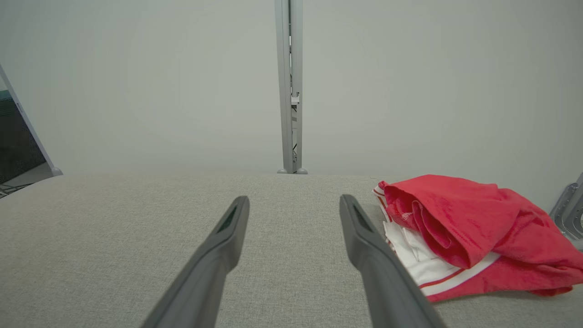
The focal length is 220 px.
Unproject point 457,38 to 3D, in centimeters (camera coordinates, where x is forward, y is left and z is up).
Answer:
(58.6, -45.3, 38.8)

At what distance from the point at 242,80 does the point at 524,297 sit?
29.94 inches

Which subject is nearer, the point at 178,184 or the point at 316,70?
the point at 178,184

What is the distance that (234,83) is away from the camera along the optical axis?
0.70m

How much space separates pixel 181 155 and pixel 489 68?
1.02 meters

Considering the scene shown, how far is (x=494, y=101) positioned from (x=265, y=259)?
2.665ft

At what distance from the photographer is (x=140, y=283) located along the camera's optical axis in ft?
0.85

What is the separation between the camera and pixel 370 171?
0.81 metres

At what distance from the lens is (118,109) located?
774mm

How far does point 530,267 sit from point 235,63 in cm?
76.3

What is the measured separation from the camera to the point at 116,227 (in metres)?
0.35

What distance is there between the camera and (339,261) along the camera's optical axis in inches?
11.08

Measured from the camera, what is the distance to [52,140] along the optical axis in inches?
33.78

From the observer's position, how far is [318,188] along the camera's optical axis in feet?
1.47

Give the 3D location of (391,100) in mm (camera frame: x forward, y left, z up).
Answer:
(685, -309, 248)

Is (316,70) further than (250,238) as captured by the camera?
Yes

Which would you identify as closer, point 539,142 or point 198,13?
point 198,13
